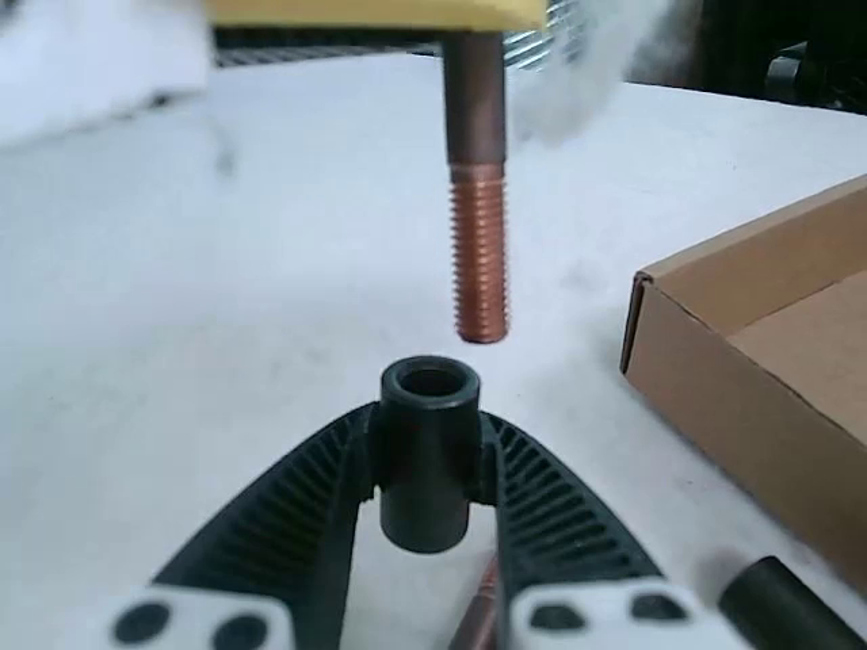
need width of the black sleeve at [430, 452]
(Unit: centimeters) 2
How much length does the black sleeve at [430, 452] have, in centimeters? 4
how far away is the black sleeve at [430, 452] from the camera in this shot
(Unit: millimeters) 118
